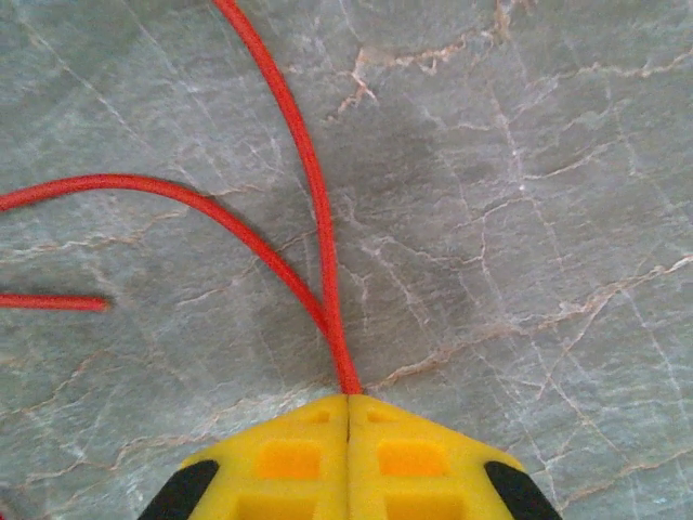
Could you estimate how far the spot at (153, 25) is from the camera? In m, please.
0.088 meters
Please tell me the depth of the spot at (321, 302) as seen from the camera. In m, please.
0.100 meters
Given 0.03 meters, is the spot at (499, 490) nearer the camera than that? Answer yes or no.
no
